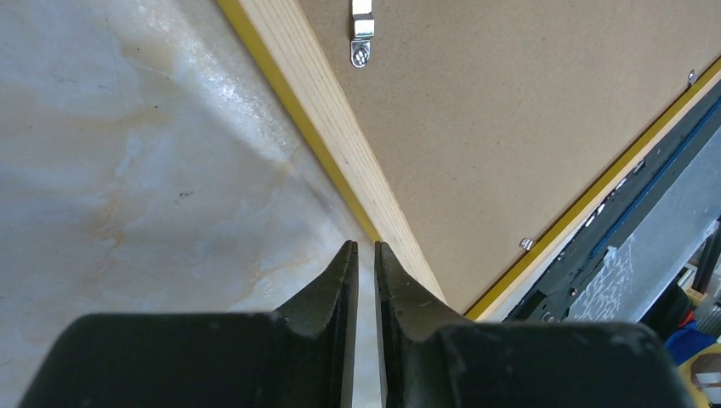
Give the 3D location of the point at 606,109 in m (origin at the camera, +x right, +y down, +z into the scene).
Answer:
(0.164, -0.065, 0.249)

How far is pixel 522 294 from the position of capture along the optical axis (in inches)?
13.24

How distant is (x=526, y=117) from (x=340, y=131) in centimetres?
12.1

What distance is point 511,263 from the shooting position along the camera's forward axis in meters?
0.27

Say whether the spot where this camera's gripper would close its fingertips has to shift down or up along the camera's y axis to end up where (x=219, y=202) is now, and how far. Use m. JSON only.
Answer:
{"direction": "up", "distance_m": 0.020}

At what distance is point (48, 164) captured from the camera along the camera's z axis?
0.10 m

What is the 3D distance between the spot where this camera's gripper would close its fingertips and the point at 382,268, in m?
0.03

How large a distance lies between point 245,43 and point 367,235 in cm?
10.5

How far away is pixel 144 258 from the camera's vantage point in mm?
127

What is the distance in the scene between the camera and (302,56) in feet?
0.37

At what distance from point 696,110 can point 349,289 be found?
46.7 centimetres

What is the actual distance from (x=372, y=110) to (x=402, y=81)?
0.02 meters

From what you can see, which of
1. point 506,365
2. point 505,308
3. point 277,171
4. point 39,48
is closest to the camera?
point 506,365

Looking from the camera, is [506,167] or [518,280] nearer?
[506,167]

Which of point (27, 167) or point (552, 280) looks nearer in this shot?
point (27, 167)

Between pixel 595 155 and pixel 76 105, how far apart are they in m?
0.30

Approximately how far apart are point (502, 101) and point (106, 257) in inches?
7.08

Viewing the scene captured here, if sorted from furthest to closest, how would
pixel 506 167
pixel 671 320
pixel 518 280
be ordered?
1. pixel 671 320
2. pixel 518 280
3. pixel 506 167

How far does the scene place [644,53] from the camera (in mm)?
243

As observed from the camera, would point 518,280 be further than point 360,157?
Yes

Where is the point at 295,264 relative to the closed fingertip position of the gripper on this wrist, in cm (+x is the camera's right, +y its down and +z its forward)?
(-3.2, 0.8, 1.9)

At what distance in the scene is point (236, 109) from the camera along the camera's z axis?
12.2 cm

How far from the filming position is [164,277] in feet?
0.44

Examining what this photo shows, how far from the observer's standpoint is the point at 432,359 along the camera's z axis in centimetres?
4.4

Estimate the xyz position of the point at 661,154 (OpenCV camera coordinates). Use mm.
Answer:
(311, -52, 383)

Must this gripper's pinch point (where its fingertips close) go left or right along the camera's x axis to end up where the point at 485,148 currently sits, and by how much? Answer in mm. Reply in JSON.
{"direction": "right", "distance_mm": 63}

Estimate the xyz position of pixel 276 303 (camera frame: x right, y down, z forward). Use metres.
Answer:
(-0.042, 0.046, 0.172)
